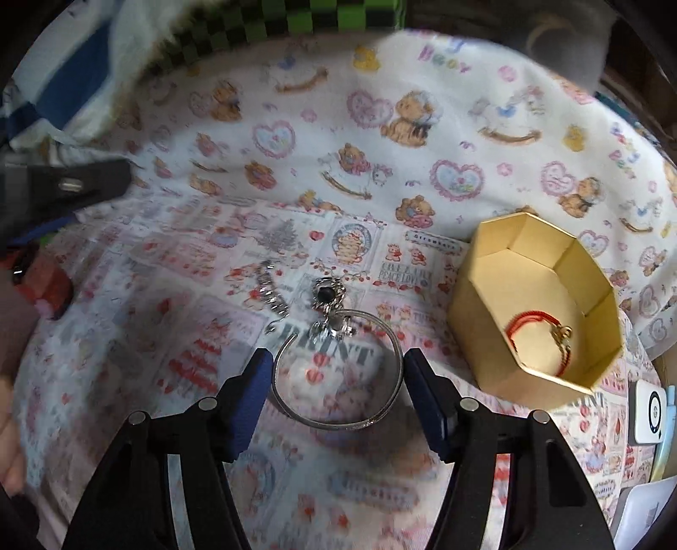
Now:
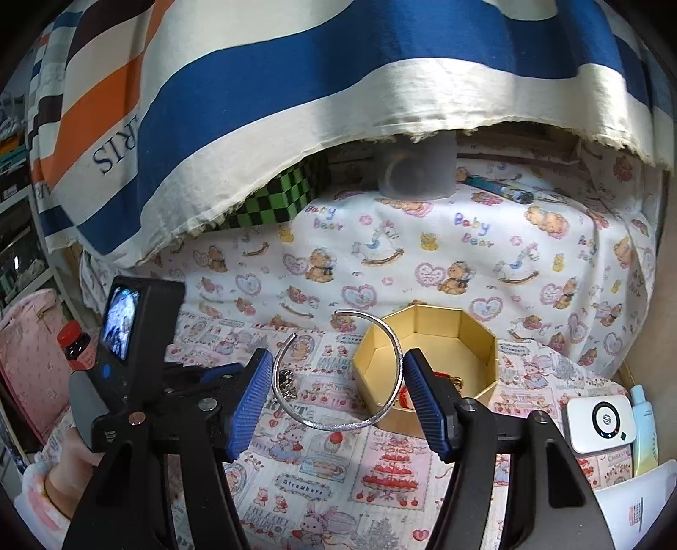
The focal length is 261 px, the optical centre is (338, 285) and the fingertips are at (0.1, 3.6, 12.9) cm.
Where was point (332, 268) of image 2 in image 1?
[430, 126]
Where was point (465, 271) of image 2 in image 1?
[594, 193]
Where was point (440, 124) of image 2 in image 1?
out of view
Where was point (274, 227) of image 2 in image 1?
[347, 45]
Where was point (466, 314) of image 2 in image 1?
[581, 246]
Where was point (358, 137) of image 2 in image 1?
out of view
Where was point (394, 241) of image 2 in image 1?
[535, 118]
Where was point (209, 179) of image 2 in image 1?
out of view
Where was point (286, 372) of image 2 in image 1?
[330, 281]
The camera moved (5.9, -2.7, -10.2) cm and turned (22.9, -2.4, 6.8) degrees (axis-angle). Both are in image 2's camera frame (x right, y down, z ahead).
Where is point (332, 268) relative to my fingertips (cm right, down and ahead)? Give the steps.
Same point in image 1: (430, 126)
Lens distortion: too large to triangulate
Depth by eye ≈ 25.5 cm
Right of the camera = (x - centre x) · depth / focal length = (332 - 338) · 25.5 / 261 = -0.6 cm
Down from the camera = (y - centre y) · depth / focal length = (268 - 285) · 25.5 / 261 = -1.7 cm
From the fingertips = (right, down, depth) - fingertips = (-0.6, -1.7, 25.5) - (0.1, 3.6, 12.9) = (-0.7, -5.3, 12.6) cm
Between the fingers? no
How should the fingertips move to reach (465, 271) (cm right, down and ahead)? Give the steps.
Same point in image 1: (594, 193)
Lens distortion: too large to triangulate
Depth by eye ≈ 21.8 cm
Right of the camera ≈ 11.6 cm
Down from the camera ≈ -1.2 cm
From the fingertips = (right, down, depth) - fingertips = (11.6, -1.2, 21.8) - (0.1, 3.6, 12.9) = (11.5, -4.8, 8.9) cm
Between the fingers? no
